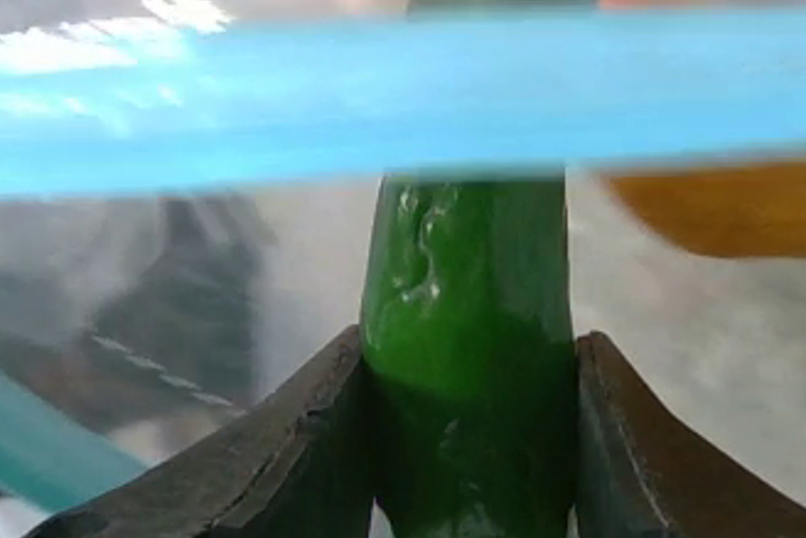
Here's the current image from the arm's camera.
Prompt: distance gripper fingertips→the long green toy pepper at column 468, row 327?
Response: Estimated at 0.030 metres.

